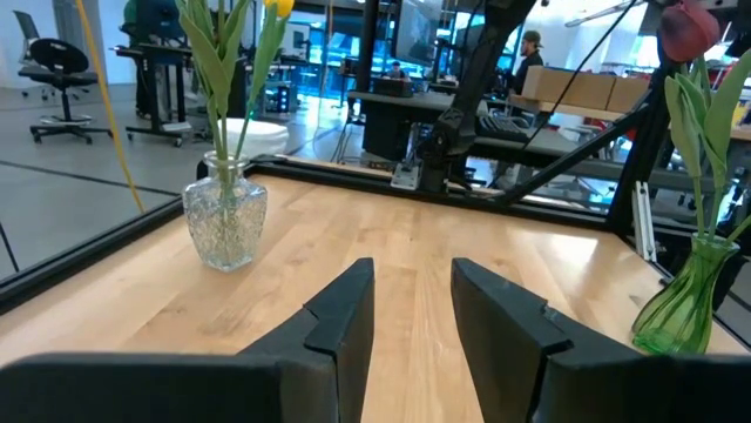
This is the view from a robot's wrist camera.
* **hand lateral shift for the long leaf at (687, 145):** right 26.9 centimeters
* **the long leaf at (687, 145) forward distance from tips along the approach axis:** 24.8 centimeters
